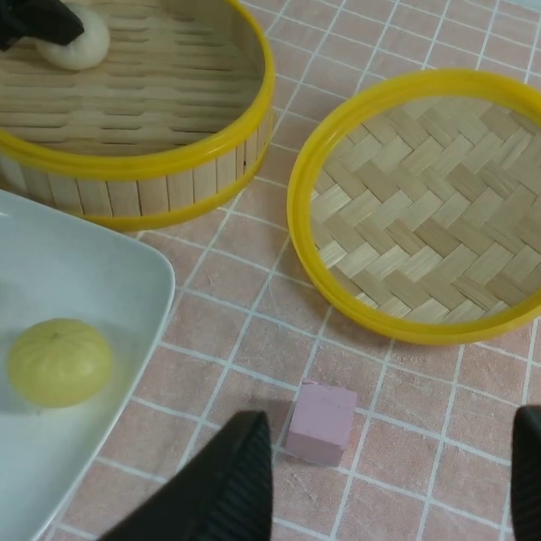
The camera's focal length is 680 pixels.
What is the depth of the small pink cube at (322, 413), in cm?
41.2
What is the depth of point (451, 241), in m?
0.503
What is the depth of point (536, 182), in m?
0.504
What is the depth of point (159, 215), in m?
0.483
